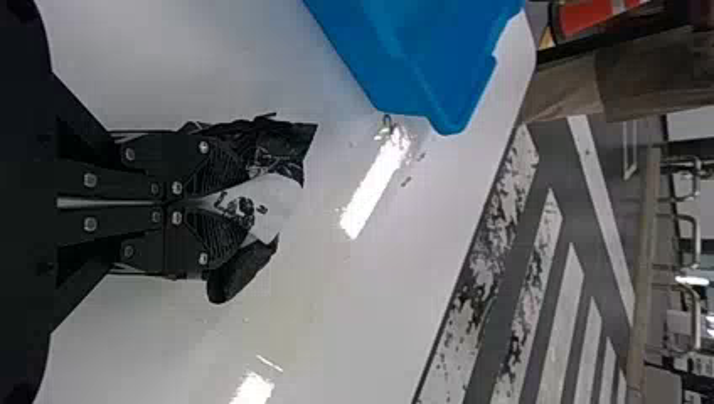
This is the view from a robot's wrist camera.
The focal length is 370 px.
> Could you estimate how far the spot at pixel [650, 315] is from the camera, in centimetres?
The depth is 592.0 centimetres.
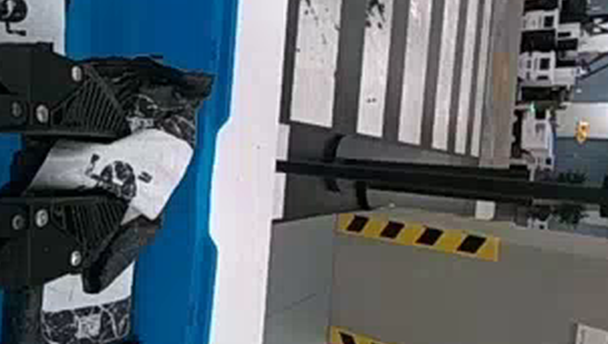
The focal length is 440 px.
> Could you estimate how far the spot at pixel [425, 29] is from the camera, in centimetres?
The depth is 348.0 centimetres.
